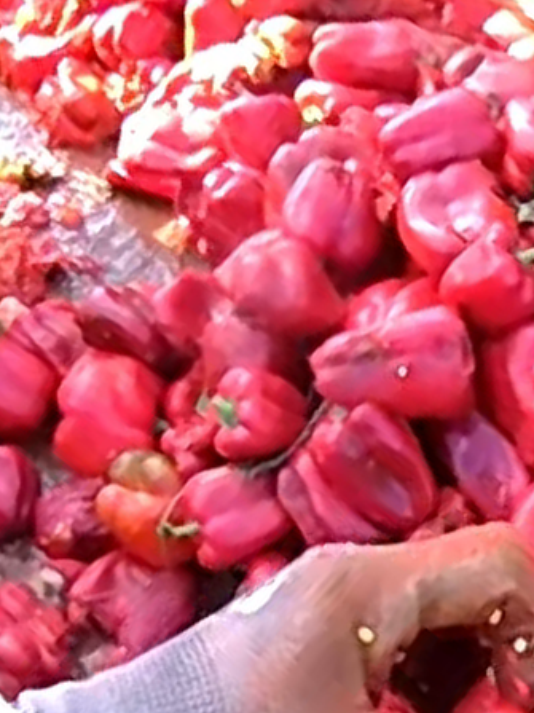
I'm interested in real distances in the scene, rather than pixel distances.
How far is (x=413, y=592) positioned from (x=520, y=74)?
0.575 metres

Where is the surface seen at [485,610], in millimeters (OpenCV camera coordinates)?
(54, 62, 296)

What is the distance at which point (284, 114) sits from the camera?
0.902 m

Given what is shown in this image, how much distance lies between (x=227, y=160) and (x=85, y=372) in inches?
8.34

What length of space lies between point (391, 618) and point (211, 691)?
0.158 ft

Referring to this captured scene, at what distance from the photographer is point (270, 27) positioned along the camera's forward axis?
0.951 metres

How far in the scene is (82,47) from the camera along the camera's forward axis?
3.449 ft

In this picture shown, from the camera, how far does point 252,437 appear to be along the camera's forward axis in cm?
73.6

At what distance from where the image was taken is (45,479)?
88.2cm

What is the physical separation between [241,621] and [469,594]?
0.058 meters

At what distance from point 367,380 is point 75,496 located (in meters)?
0.243

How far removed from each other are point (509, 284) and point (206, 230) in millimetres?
314

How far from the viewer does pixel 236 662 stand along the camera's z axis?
0.298 metres

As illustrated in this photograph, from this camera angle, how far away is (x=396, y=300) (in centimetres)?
75.5

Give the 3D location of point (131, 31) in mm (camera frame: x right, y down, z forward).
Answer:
(-117, -281, 1028)

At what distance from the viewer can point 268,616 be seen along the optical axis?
0.995 ft

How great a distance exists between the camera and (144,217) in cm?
103.6

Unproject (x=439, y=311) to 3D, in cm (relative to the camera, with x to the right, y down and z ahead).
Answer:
(9.8, -2.6, 68.5)
